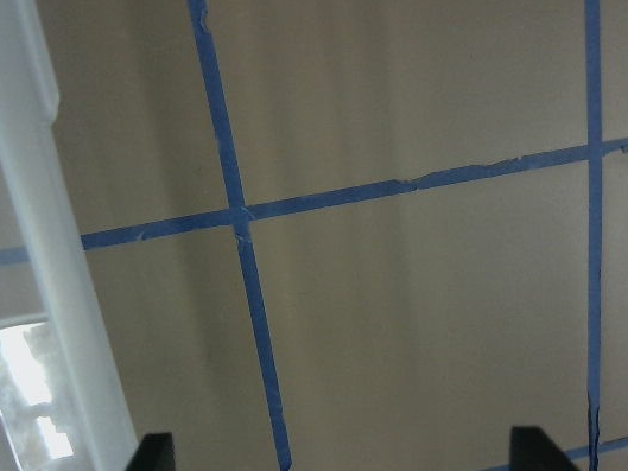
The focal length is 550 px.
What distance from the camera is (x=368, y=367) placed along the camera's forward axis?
391mm

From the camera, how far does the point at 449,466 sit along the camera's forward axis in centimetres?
42.5

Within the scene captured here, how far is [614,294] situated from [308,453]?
0.824 ft

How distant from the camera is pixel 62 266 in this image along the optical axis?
0.148 meters

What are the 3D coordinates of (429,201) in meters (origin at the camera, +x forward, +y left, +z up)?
(0.364, -0.075, 0.023)

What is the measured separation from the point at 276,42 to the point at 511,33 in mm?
144

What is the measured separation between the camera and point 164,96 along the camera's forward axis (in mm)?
321

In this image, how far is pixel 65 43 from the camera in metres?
0.306

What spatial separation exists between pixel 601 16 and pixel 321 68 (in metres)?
0.179

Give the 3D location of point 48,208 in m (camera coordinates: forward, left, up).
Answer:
(0.140, 0.068, 0.007)

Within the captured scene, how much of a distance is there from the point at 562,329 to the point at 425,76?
8.29 inches

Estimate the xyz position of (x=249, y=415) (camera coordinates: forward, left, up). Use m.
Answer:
(0.387, 0.045, -0.127)

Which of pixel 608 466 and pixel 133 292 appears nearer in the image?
pixel 133 292

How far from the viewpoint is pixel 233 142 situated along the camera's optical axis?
0.335 meters

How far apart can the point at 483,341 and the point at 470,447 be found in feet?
0.295

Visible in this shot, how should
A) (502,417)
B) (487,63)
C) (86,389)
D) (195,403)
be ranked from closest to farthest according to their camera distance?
(86,389)
(487,63)
(195,403)
(502,417)

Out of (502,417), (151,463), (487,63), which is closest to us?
(151,463)

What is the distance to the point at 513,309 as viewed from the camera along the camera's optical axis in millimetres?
396

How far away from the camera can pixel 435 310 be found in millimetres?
386

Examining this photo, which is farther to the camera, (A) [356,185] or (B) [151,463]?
(A) [356,185]

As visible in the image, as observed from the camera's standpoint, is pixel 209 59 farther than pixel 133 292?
No

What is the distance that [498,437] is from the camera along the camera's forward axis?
16.70 inches

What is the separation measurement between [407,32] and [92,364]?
265mm
